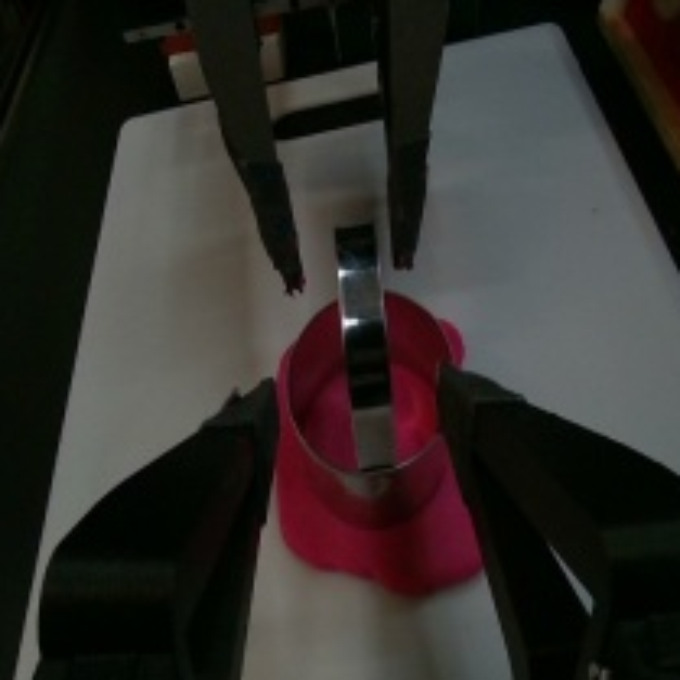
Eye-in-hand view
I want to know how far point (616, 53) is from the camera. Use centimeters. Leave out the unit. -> 29.0
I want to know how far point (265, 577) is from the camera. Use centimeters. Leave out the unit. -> 19.2
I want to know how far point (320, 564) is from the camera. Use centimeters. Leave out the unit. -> 18.8
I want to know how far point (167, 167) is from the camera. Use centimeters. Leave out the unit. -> 32.1
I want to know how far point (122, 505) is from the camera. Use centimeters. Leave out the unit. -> 8.2
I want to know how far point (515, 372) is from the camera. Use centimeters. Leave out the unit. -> 21.8
